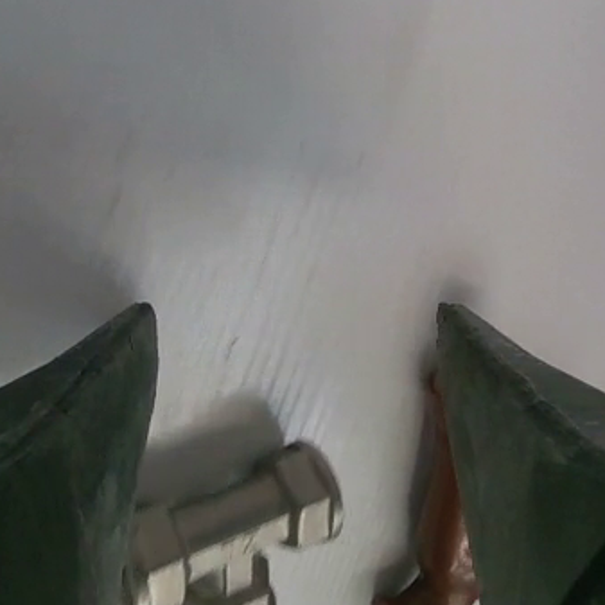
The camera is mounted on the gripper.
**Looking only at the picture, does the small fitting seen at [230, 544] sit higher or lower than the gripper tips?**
lower

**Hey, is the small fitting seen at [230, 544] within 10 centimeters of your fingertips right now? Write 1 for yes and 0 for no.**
1

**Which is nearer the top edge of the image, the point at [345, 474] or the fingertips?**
the fingertips

